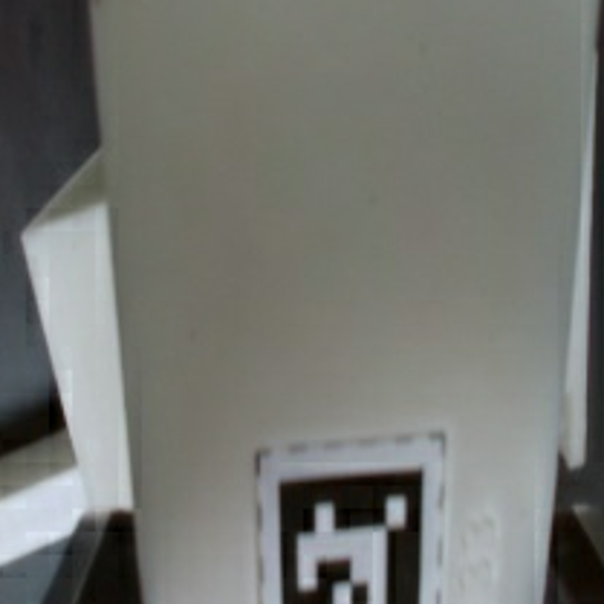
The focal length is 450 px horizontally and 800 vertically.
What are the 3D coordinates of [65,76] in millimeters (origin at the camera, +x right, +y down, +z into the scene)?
(-113, -60, 219)

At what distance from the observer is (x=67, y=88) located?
220mm

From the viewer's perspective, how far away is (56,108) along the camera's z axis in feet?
0.729

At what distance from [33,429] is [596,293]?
12.36 inches

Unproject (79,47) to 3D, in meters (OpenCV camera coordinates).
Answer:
(-0.105, -0.067, 0.216)

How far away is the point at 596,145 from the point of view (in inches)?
9.07

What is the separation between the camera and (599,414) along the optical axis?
0.265 m

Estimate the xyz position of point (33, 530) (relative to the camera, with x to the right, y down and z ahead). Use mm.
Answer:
(-141, 67, 243)

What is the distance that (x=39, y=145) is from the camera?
226 mm

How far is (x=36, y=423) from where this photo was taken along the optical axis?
25.7 centimetres

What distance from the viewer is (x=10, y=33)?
0.214m

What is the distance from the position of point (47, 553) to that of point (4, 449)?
0.138 ft

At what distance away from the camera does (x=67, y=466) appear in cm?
23.7

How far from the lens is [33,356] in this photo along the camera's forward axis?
0.249 meters
